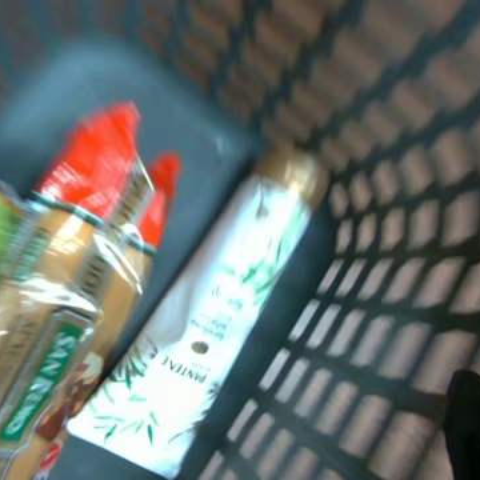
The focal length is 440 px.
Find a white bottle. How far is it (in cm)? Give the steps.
Location: (140, 418)
Edge pixels: (120, 453), (280, 149)
Size in the image = sqrt((280 - 120)^2 + (453 - 149)^2) = 344 px
True size ≈ 21.1 cm
Distance from the camera = focal length * true size / size in the image = 440 * 21.1 / 344 = 27.0 cm
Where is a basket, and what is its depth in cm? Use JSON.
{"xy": [458, 100], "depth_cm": 18.1}
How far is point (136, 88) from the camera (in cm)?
29.2
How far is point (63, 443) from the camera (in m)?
0.250
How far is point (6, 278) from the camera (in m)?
0.230
